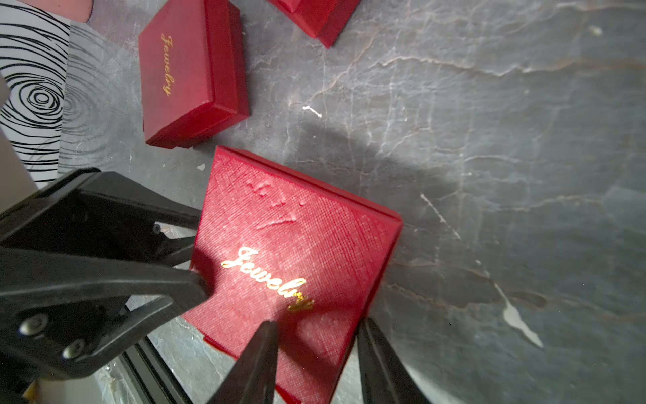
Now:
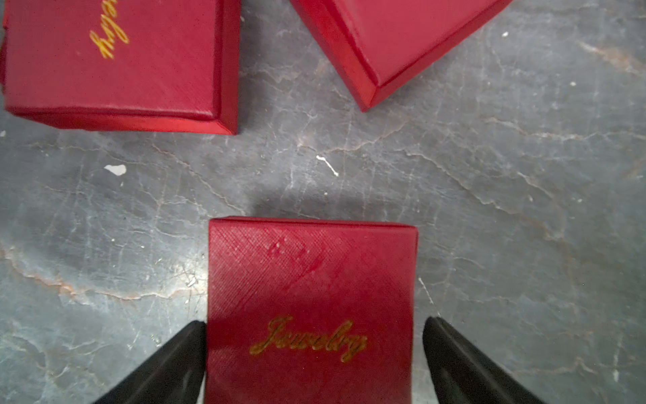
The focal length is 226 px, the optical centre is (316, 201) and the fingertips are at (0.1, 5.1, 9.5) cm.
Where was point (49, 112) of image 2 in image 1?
[157, 137]
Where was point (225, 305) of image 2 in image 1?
[212, 218]
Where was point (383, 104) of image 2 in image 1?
[349, 30]
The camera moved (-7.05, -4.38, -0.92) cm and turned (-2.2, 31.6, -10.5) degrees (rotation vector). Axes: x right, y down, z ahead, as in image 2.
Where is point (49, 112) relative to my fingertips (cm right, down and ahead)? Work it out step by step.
In image 1: (157, 137)
Lens distortion: small
Without the rotation = (157, 137) rotated by (2.2, -31.6, 10.5) degrees = (-174, -21)
Shift in x = -174 − 49 = -223 px
Pixels from centre = -174 − 316 = -490 px
Depth = (focal length × move right − pixels from centre × move ahead) ÷ shift = (226 × (-7.05) − (-490) × (-0.92)) ÷ (-223) = (-1593.3 − 450.8) ÷ (-223) = -2044.1 ÷ (-223) = 9.2 cm
Right of the camera ≈ -10.9 cm
Down from the camera ≈ -3.4 cm
From the fingertips = (right, down, depth) − fingertips = (-10.9, -3.4, 9.2) − (0.1, 5.1, 9.5) = (-11.0, -8.5, -0.3) cm
Would the fingertips close on that exact spot? no
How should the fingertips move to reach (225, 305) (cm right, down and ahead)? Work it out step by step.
In image 1: (212, 218)
Lens distortion: small
Without the rotation = (212, 218) rotated by (2.2, -31.6, 10.5) degrees = (-24, 169)
Shift in x = -24 − 225 = -249 px
Pixels from centre = -24 − 316 = -340 px
Depth = (focal length × move right − pixels from centre × move ahead) ÷ shift = (226 × (-7.05) − (-340) × (-0.92)) ÷ (-249) = (-1593.3 − 312.8) ÷ (-249) = -1906.1 ÷ (-249) = 7.7 cm
Right of the camera ≈ -3.1 cm
Down from the camera ≈ 3.3 cm
From the fingertips = (right, down, depth) − fingertips = (-3.1, 3.3, 7.7) − (0.1, 5.1, 9.5) = (-3.2, -1.8, -1.8) cm
Would the fingertips close on that exact spot? no
